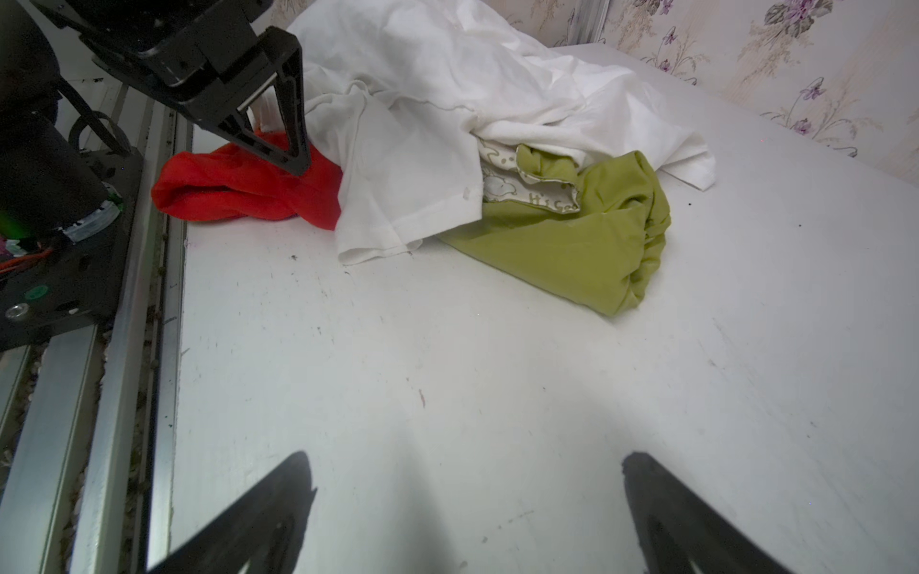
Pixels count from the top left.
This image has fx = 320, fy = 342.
**Question:** To get the red cloth seen at (x=225, y=184) straight ahead of the gripper, up or down in its camera view? Answer in JSON.
**Answer:** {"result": "up"}

**Question:** Along the line the hand is pointing, how far ahead of the fingertips does the red cloth seen at (x=225, y=184) lie? I need it in centimetres. Answer in JSON.
**Answer:** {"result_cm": 17.9}

**Question:** Determine whether the red cloth seen at (x=225, y=184) is positioned to the right of the gripper in the frame. Answer in JSON.
**Answer:** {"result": false}

